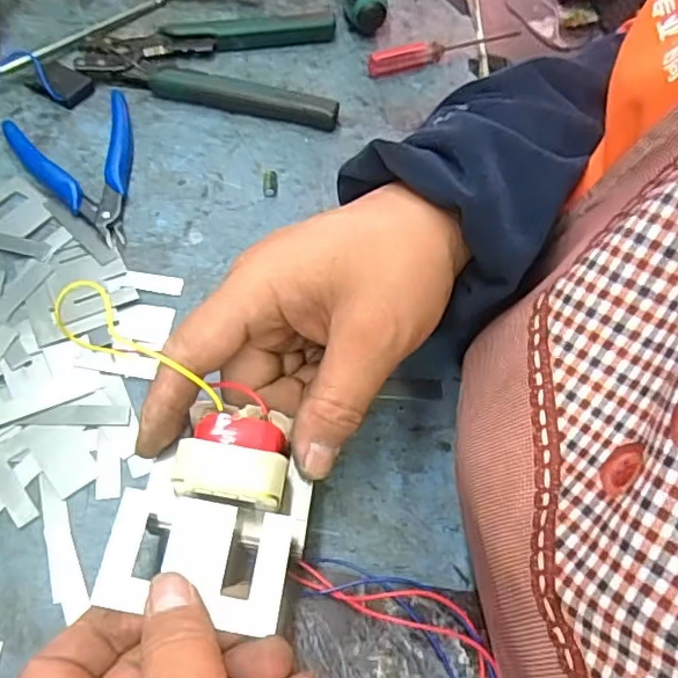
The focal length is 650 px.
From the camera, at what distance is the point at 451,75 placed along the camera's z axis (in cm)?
49.2

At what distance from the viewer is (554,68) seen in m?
0.319

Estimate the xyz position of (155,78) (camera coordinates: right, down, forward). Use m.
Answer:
(-0.126, -0.177, 0.444)

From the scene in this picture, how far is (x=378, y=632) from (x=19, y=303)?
249 mm

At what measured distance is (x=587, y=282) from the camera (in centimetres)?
22.9

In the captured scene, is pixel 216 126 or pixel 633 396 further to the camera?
pixel 216 126

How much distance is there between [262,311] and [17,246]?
7.66 inches

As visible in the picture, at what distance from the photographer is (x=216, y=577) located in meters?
0.228

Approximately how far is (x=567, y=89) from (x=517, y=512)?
0.200 metres

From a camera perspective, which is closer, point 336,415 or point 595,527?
point 595,527

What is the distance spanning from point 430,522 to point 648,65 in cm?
20.0

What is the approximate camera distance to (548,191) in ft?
0.913

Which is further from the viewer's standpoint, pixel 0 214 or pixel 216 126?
pixel 216 126

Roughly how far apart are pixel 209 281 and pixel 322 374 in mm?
138

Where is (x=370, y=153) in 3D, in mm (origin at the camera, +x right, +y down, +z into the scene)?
(12, -78, 285)

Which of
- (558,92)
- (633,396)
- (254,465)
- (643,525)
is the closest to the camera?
(643,525)

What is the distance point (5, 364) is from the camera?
1.039ft

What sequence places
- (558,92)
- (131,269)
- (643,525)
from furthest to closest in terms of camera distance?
(131,269) → (558,92) → (643,525)

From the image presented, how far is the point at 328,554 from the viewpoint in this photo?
0.938 feet

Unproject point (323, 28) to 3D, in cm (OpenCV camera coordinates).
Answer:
(-1.3, -22.6, 49.3)

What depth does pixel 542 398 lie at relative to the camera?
22.9 centimetres

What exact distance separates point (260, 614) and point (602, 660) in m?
0.108

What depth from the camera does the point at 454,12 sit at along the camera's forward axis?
53.6cm
